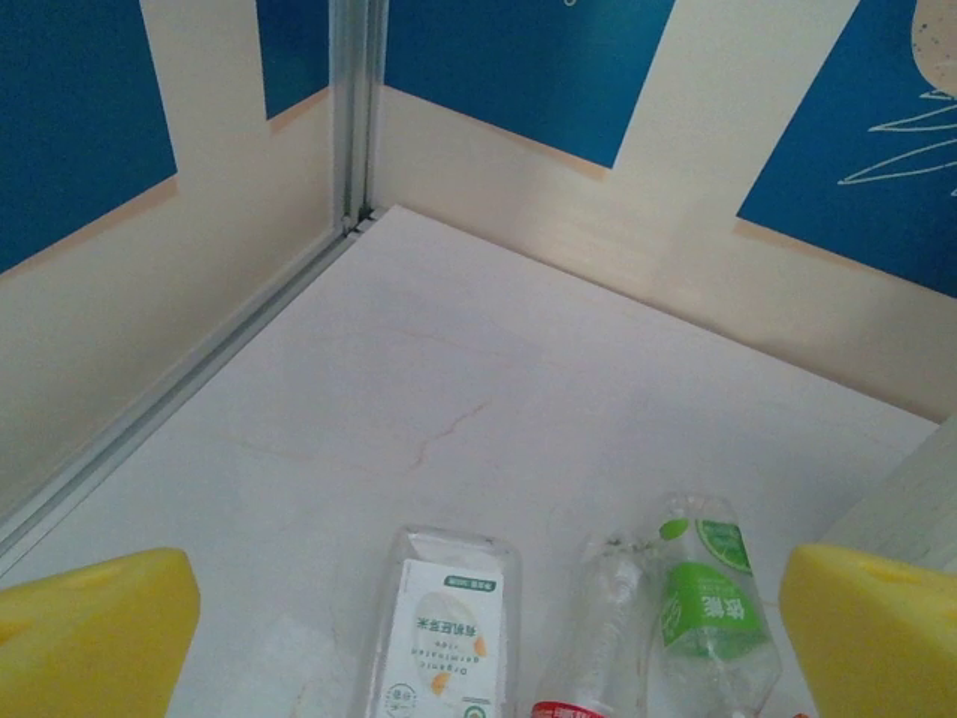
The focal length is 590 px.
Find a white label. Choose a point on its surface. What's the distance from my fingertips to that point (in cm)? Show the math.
Where the fingertips would meet: pixel (489, 576), depth ≈ 9.4 cm
White label: pixel (440, 673), depth ≈ 30.9 cm
Ahead = object depth - fingertip depth = 30.9 - 9.4 = 21.5 cm
Right of the fingertips ≈ -2.2 cm
Down from the fingertips ≈ 13.2 cm
Distance = sqrt(ahead^2 + right^2 + down^2) = sqrt(21.5^2 + (-2.2)^2 + 13.2^2) = 25.3 cm
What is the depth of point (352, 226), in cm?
69.3
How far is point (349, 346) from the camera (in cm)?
52.1
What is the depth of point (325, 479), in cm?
43.0
